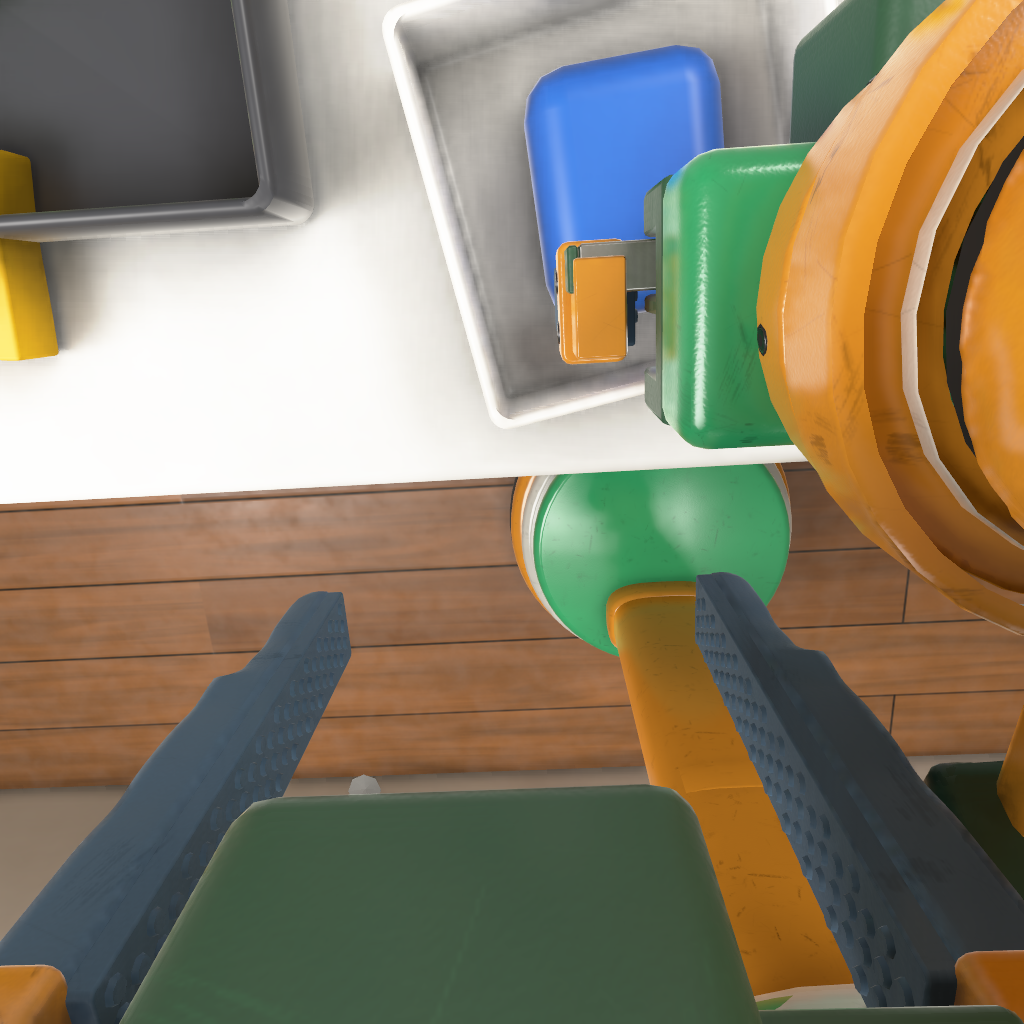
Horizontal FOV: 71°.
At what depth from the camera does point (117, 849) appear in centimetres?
8.9

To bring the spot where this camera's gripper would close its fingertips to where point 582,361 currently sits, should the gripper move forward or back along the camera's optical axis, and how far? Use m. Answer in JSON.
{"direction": "back", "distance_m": 0.030}

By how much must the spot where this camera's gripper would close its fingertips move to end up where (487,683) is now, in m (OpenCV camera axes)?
(-0.045, 0.282, 1.105)

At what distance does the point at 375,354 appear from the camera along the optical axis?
35.3 cm

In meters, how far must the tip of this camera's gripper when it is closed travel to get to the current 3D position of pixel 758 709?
0.064

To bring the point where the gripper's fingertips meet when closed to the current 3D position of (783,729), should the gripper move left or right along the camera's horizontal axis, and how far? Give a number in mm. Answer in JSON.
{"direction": "right", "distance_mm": 39}

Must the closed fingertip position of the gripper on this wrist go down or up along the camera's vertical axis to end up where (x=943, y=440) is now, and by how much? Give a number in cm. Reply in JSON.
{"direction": "up", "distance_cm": 3.1}

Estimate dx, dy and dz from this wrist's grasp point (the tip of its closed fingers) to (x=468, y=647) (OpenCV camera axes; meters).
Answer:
(-0.078, 0.214, 1.084)

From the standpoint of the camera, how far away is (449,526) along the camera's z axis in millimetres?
1184

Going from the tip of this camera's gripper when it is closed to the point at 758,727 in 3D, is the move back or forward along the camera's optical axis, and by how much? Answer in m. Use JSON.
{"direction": "back", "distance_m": 0.048}

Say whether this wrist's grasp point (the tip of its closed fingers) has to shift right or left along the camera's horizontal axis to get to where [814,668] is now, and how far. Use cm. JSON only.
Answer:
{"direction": "right", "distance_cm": 4.9}

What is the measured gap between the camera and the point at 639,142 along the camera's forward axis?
278 mm

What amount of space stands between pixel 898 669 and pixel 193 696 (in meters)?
1.255

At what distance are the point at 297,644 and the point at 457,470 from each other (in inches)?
9.24

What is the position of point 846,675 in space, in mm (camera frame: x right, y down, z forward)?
(586, 287, 1250)

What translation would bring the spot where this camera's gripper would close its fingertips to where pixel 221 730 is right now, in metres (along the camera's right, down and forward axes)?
(-0.048, 0.010, -0.055)

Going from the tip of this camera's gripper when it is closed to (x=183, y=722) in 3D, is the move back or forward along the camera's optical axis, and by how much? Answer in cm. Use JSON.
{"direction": "back", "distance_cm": 5.1}

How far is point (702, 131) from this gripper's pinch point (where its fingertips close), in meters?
0.217

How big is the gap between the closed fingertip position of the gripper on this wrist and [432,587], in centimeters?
106.5

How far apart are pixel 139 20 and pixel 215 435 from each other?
18.3cm
